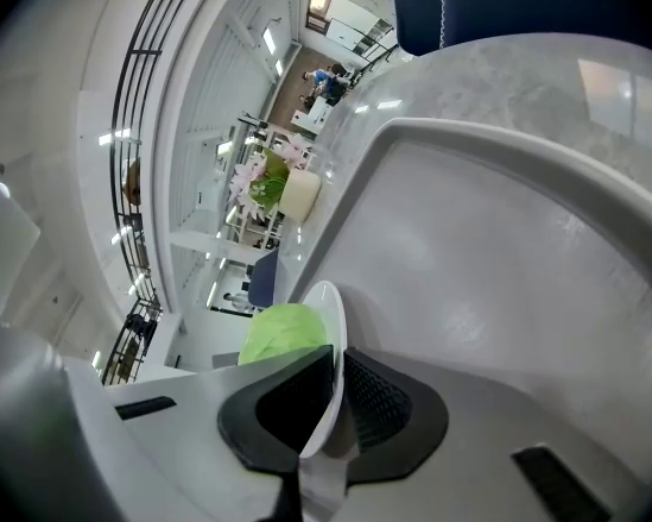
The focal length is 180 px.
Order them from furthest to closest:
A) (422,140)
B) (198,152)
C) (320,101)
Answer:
1. (320,101)
2. (198,152)
3. (422,140)

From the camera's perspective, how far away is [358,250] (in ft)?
0.56

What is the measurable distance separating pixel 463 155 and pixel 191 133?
11.942ft

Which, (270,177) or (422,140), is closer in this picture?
(422,140)

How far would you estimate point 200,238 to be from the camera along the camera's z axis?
8.588ft

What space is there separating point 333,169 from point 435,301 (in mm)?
352

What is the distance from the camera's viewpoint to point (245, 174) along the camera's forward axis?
0.35m

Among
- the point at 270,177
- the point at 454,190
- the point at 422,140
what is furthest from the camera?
the point at 270,177

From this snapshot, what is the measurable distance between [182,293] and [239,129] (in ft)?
12.36

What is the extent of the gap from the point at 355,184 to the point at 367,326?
13.9 cm

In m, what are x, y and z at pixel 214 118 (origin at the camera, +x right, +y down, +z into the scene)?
(-2.168, -2.702, 2.622)

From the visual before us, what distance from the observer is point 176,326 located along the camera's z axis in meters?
3.45

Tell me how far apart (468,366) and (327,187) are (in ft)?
1.21

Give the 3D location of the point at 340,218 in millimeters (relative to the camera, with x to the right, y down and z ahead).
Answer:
(16, -49, 203)

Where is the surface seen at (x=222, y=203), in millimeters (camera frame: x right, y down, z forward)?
(-1581, -864, 2497)

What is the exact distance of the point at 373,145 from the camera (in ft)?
0.50

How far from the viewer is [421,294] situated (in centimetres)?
9.7

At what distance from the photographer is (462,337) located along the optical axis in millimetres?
69

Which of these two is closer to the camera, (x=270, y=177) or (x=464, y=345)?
(x=464, y=345)

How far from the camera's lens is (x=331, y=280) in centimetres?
20.4

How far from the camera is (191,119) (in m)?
2.01

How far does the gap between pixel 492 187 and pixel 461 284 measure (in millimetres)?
52
